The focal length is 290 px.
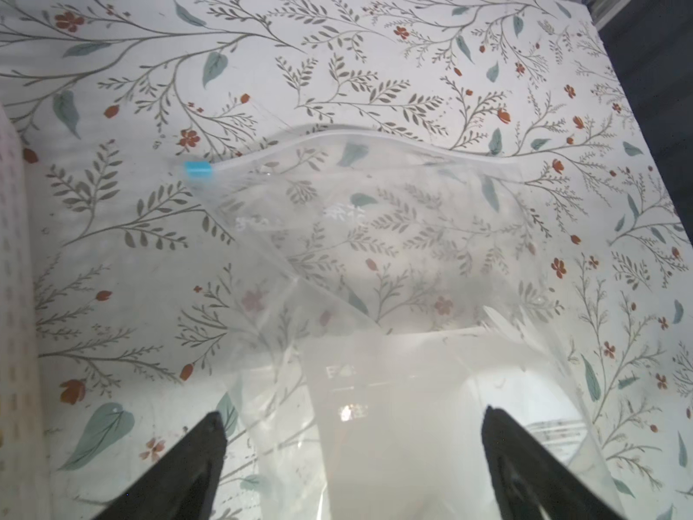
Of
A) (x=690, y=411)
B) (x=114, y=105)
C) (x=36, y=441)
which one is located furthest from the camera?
(x=690, y=411)

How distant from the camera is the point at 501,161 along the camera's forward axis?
27.5 cm

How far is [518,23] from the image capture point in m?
0.337

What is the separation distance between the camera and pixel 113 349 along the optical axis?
163mm

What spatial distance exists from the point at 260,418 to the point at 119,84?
0.223 metres

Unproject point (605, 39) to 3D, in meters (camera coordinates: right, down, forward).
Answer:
(0.397, -0.316, 0.434)

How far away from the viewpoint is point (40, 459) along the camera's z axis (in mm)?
142

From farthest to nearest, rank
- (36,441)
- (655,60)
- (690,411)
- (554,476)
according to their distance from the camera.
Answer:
(655,60) → (690,411) → (36,441) → (554,476)

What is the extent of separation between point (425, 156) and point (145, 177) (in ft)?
0.687

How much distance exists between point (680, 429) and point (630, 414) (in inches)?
2.36

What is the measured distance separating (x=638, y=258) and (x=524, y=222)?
143 millimetres

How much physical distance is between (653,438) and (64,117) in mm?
495

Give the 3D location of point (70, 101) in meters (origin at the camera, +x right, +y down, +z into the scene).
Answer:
(-0.174, -0.094, 0.189)

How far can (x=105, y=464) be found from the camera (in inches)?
5.93

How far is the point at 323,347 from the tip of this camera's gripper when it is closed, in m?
0.099

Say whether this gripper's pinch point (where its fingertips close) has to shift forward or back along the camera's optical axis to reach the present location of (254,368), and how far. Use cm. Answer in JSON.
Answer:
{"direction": "forward", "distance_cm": 8.4}

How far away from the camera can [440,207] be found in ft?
0.797

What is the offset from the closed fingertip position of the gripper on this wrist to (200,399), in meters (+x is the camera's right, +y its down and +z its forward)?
(-0.085, 0.023, 0.074)

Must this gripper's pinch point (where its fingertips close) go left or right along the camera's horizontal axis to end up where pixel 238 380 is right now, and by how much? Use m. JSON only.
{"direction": "left", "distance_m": 0.066}

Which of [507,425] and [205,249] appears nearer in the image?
[507,425]

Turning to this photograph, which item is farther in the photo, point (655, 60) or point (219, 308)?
point (655, 60)

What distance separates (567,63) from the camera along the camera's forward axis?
0.343 meters

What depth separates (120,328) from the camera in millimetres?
166

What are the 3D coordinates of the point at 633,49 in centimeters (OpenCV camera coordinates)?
(41.0, -28.1, 40.4)

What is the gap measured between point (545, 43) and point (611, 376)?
0.350m

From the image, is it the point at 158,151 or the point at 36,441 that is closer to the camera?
the point at 36,441

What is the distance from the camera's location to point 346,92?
247 mm
